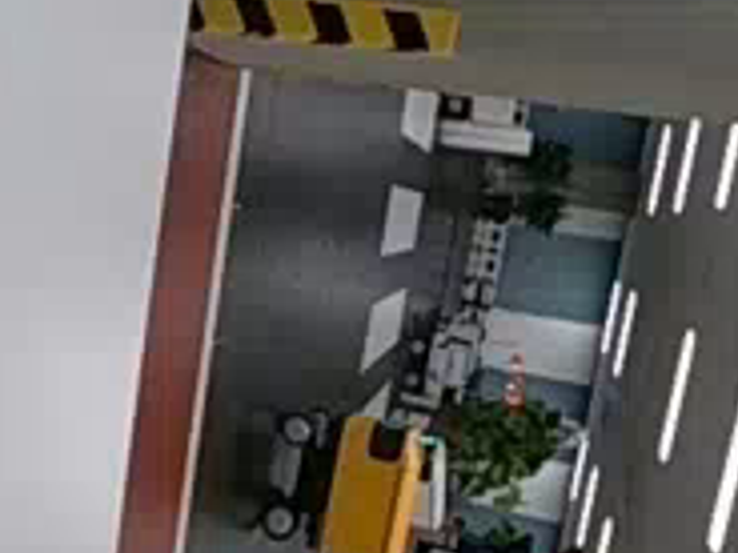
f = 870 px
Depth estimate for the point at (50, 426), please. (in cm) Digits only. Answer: 47.6
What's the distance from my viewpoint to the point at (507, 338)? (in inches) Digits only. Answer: 591.4
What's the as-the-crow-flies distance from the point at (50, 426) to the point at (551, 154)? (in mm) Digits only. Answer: 14593
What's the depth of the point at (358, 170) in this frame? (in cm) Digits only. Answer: 558.9
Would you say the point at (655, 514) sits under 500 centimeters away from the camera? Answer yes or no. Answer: No.
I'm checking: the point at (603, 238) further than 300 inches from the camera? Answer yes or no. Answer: Yes.
